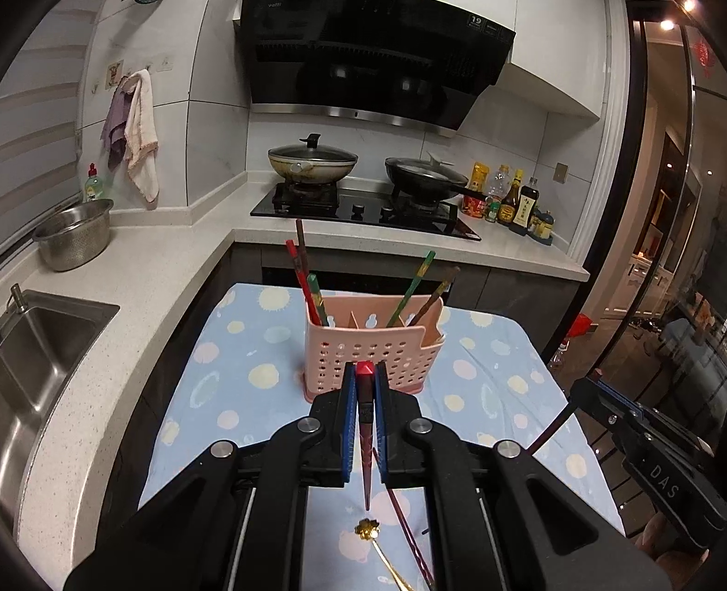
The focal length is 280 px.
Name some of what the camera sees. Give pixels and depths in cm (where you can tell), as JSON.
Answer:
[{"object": "sink", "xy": [37, 347]}, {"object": "blue spotted tablecloth", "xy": [254, 380], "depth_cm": 38.4}, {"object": "pink perforated holder", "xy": [402, 356], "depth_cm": 35.5}, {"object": "red chopstick", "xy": [366, 463]}, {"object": "gold spoon", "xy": [368, 531], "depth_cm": 22.7}]

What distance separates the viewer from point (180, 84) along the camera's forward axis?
18.00 inches

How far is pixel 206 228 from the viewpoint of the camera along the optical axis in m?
0.67

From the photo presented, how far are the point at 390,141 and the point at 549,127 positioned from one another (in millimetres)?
878

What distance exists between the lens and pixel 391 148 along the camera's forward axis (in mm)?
1152

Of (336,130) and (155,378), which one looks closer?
(155,378)

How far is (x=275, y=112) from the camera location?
3.305ft

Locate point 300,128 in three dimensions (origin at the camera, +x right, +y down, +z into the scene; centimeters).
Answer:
(-27.3, -72.5, 106.5)

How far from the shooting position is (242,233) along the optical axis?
70.4 cm

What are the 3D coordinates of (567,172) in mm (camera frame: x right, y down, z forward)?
(956, -580, 988)

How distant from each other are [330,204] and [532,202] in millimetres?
849

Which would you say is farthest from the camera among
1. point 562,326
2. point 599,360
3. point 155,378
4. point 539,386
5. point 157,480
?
point 562,326

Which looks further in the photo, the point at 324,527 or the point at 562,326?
the point at 562,326

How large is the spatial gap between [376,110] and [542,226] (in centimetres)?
87.9

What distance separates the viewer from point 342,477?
2.58 inches

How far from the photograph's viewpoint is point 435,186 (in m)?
0.90

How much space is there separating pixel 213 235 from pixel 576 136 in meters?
1.51

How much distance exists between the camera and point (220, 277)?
0.64 metres
